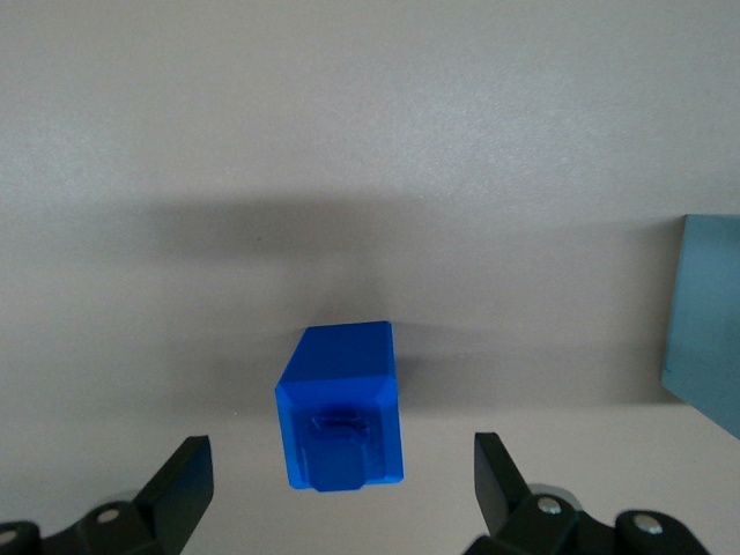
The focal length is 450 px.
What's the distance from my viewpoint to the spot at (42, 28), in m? Maybe 0.206 meters.
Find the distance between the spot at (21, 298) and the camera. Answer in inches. The depth is 9.2 inches.
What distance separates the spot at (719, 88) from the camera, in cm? 20.6 centimeters or so.
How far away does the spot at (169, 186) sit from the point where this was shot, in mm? The spot at (169, 186) sits about 220 millimeters away.
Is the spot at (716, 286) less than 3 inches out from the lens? nope
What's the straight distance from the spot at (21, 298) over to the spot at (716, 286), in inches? About 13.4 inches, straight-line.
